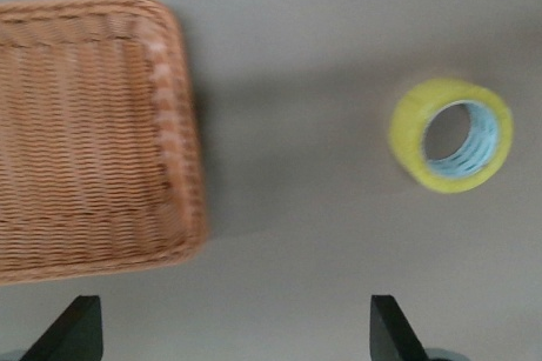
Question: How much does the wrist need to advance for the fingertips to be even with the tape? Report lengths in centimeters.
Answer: 30.5 centimeters.

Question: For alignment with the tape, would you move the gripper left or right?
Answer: Right.

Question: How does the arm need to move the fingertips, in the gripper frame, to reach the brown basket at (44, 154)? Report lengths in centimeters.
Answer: Left: 20.6 centimeters, then up: 1.7 centimeters, then forward: 27.9 centimeters.

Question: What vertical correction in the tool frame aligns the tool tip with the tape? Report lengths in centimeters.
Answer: Up: 1.1 centimeters.

